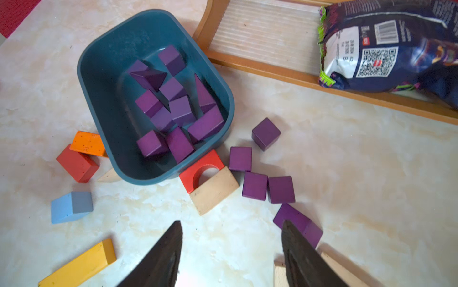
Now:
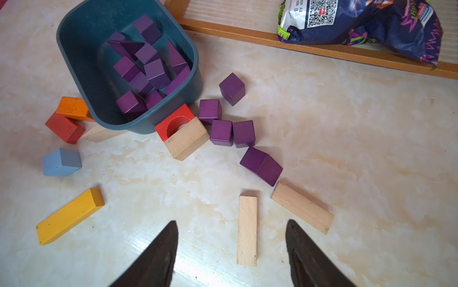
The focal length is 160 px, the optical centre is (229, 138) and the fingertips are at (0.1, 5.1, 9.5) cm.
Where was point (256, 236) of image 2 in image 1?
out of view
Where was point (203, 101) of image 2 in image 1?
[234, 148]
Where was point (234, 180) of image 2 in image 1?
[267, 242]
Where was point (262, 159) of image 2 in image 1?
[304, 225]
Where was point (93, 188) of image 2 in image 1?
[105, 240]
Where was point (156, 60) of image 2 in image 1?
[183, 97]
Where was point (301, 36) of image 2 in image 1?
[347, 84]
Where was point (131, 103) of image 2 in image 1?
[153, 145]
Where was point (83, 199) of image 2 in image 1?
[94, 254]
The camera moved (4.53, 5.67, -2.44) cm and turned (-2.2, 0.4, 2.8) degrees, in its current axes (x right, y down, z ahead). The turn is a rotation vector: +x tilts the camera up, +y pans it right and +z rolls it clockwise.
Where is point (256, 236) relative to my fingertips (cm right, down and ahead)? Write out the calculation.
Match in image 1: out of view, so can't triangulate
Estimated depth ≈ 20.7 cm
Right of the camera ≈ 3.5 cm
Down from the camera ≈ 11.8 cm
Offset = (right, down, depth) - fingertips = (3.5, 11.8, 20.7) - (0.1, 5.1, 9.5) = (3.4, 6.7, 11.2) cm
Would the fingertips close on that exact spot? no
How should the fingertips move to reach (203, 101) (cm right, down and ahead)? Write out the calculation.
Match in image 1: (234, 148)
Lens distortion: small, but non-square pixels can throw off triangulation
Estimated depth ≈ 24.1 cm
Right of the camera ≈ -4.0 cm
Down from the camera ≈ -5.2 cm
Offset = (right, down, depth) - fingertips = (-4.0, -5.2, 24.1) - (0.1, 5.1, 9.5) = (-4.1, -10.3, 14.6) cm
Would the fingertips close on that exact spot? no
